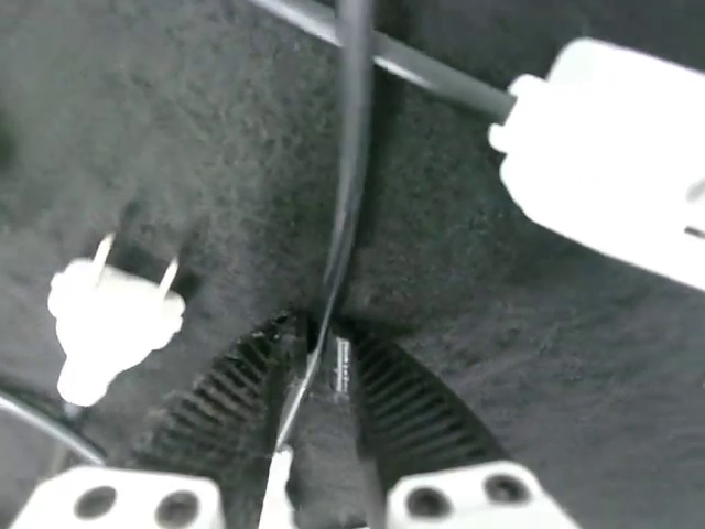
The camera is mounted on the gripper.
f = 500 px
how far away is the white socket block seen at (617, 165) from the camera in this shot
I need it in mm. 85 millimetres.
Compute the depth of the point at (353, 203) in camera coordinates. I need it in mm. 104 millimetres.
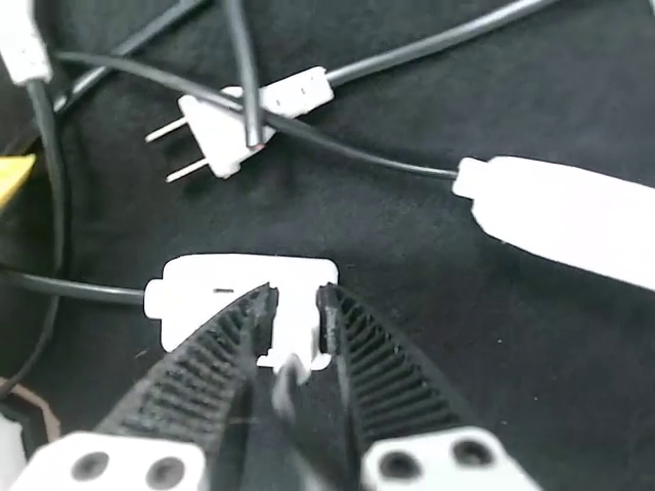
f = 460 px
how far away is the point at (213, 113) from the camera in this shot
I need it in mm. 128 millimetres.
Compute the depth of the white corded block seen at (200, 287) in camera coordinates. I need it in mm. 130 millimetres.
